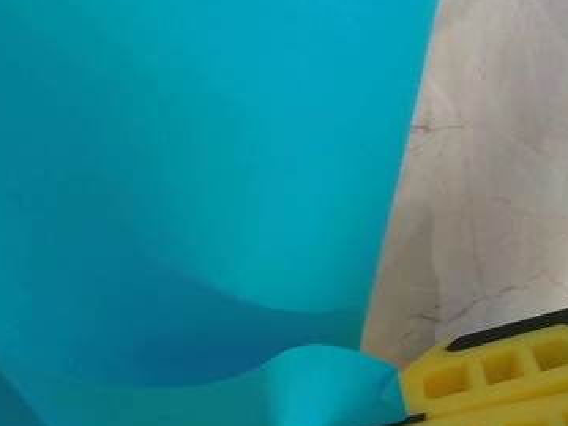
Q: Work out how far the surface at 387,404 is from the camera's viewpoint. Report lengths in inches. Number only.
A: 4.7
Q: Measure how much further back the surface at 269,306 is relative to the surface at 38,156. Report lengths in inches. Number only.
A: 1.3
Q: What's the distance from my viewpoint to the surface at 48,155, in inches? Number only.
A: 3.3
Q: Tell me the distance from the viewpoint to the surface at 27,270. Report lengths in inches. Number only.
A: 3.3
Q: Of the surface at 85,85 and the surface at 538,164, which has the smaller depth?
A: surface at 85,85
